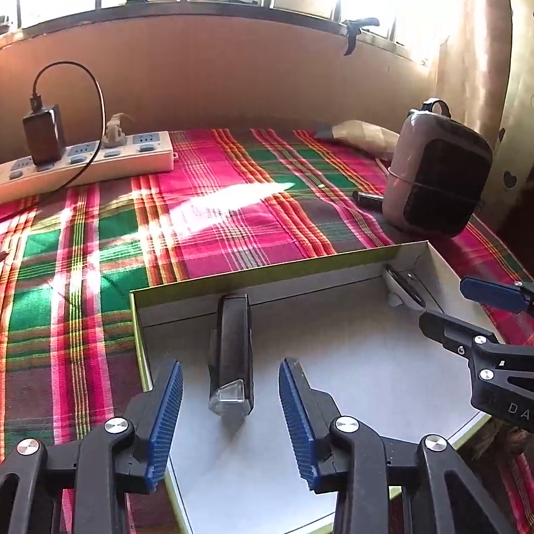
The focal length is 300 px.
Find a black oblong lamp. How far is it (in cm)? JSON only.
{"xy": [232, 349], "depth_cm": 15.3}
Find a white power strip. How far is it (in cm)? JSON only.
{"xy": [118, 165], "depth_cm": 30.5}
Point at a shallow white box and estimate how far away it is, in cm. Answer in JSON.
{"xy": [328, 374], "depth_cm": 17.6}
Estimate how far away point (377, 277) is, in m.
0.234
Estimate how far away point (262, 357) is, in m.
0.181
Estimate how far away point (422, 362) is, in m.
0.184
